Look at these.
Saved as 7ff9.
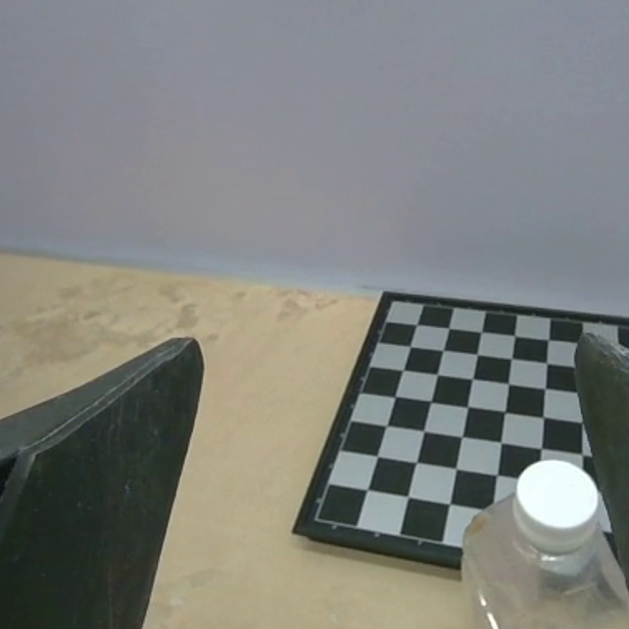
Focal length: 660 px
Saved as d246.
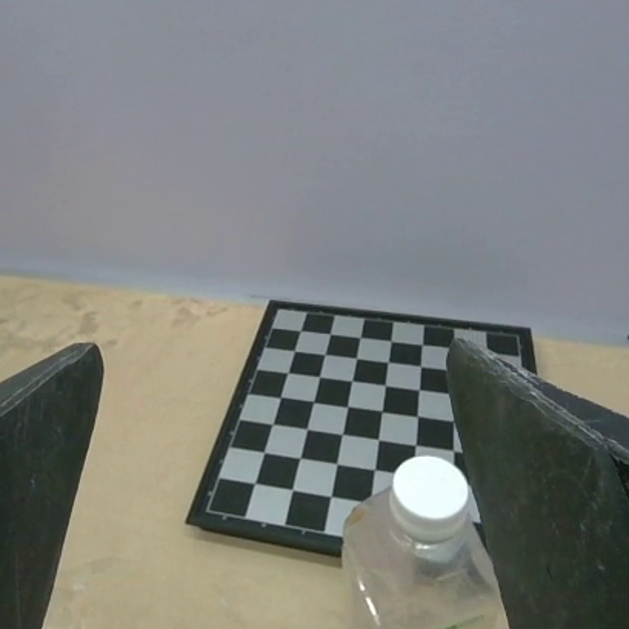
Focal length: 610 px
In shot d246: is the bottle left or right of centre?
right

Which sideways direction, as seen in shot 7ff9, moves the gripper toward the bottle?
right

